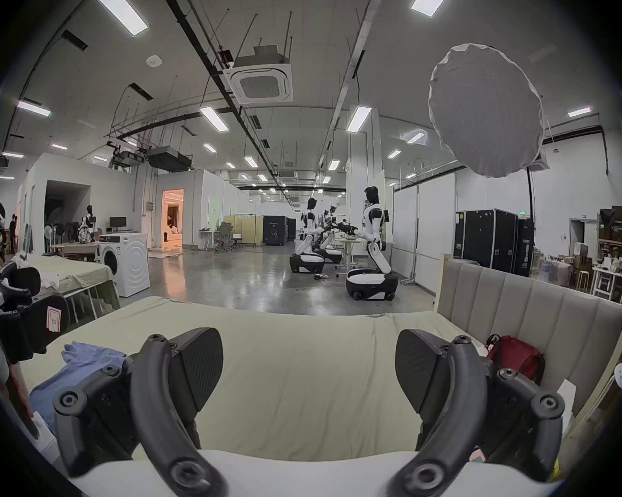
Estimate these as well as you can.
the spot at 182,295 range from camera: 235 centimeters.
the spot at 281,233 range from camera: 818 centimeters.
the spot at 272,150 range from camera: 834 centimeters.
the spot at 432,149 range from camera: 680 centimeters.
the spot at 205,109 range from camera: 301 centimeters.
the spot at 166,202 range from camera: 639 centimeters.
